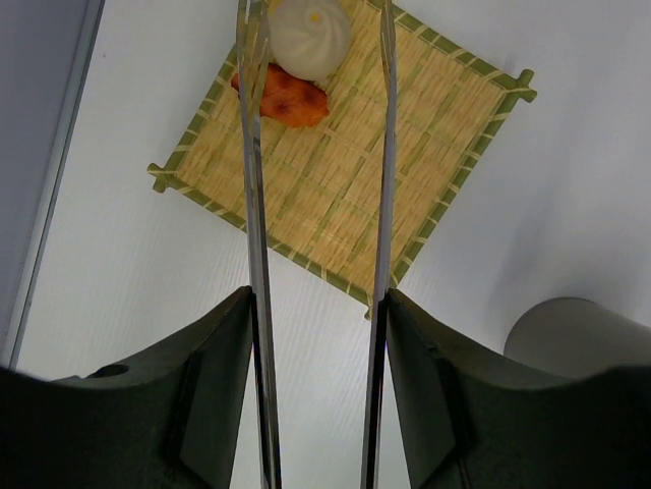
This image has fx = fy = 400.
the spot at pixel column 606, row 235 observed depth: 0.329 m
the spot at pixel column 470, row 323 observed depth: 0.343 m
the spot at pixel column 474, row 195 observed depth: 0.327 m
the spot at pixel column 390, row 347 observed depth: 0.141 m
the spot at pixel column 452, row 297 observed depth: 0.340 m
